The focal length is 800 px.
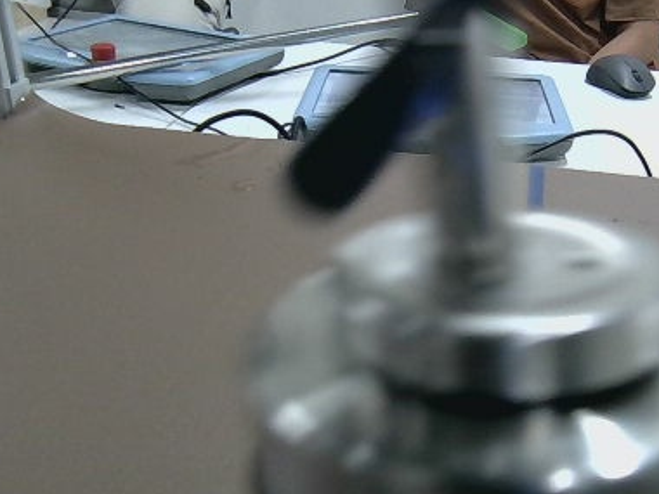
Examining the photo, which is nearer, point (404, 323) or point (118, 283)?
point (404, 323)

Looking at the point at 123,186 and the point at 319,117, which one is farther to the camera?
the point at 319,117

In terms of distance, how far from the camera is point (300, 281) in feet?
1.36

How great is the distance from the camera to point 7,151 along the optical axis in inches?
22.27

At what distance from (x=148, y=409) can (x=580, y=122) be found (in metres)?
0.76

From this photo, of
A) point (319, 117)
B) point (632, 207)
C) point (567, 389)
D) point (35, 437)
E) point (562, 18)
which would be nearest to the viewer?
point (567, 389)

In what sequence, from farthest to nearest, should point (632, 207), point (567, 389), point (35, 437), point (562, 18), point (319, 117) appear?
point (562, 18) > point (319, 117) > point (632, 207) > point (35, 437) > point (567, 389)

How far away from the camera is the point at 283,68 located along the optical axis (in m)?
1.12

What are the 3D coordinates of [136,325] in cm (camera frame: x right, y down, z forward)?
(-8.9, 3.6, 38.1)

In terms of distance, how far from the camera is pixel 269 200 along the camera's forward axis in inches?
19.88

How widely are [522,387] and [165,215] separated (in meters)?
0.34

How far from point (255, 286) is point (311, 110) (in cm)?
50.4

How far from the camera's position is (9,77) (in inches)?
23.48

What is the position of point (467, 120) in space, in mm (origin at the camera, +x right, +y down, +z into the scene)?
(31, -28, 178)

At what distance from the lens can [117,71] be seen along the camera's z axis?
0.95m

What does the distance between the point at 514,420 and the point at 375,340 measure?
1.51 inches

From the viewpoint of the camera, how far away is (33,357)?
35.9 centimetres

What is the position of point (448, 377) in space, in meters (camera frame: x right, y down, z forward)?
(0.027, 0.030, 0.180)

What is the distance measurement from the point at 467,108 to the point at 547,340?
5.6 cm

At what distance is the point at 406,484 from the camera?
0.17 m

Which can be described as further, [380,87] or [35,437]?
[35,437]

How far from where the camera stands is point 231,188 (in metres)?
0.52

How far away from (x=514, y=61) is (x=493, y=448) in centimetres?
106.4
